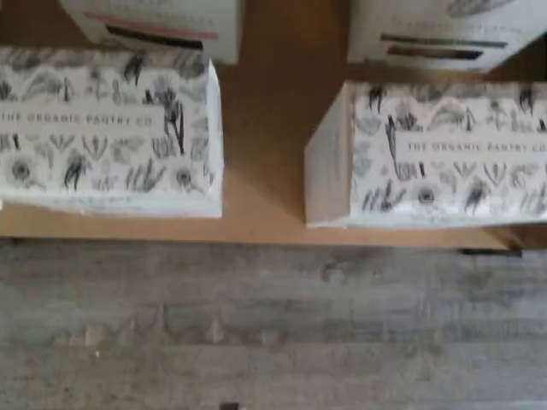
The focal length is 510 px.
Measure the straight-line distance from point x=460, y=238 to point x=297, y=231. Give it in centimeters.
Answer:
13.5 centimeters.
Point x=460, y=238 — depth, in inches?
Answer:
16.9 inches.
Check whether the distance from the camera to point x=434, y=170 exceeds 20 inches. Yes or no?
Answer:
No.
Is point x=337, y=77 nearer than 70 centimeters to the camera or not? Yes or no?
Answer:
Yes.
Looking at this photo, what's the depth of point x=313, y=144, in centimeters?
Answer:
36.2 centimeters.
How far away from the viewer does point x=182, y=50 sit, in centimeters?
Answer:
39.9 centimeters.
